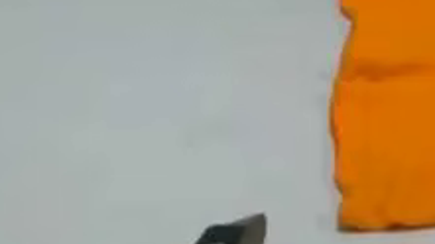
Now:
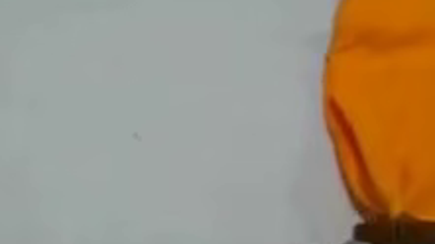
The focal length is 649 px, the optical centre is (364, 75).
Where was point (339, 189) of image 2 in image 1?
[339, 180]
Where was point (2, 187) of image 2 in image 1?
[101, 176]
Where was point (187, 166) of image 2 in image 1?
[229, 163]
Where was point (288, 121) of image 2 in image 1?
[302, 133]
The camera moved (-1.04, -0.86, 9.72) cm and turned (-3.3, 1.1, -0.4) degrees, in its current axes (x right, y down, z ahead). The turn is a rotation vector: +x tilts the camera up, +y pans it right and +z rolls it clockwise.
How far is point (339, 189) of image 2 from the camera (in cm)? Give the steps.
Match in image 1: (339, 180)
Lens distortion: small
With the camera's turn undone = (339, 180) rotated by (3.3, -1.1, 0.4) degrees = (326, 142)
Disparity in y = 142 - 189 = -47 px
Pixels from centre = 142 - 75 = 67 px
Depth = (focal length × move down - pixels from centre × move ahead) / disparity = (649 × (-0.86) - 67 × 9.72) / (-47) = (-558.14 - 651.24) / (-47) = -1209.38 / (-47) = 25.7 cm
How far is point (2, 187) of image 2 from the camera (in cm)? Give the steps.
Match in image 1: (101, 176)
Lens distortion: small
With the camera's turn undone = (101, 176) rotated by (3.3, -1.1, 0.4) degrees = (88, 137)
Disparity in x = 88 - 2 = 86 px
Pixels from centre = 88 - 364 = -276 px
Depth = (focal length × move right - pixels from centre × move ahead) / disparity = (649 × (-1.04) - (-276) × 9.72) / 86 = (-674.96 - (-2682.72)) / 86 = 2007.76 / 86 = 23.3 cm
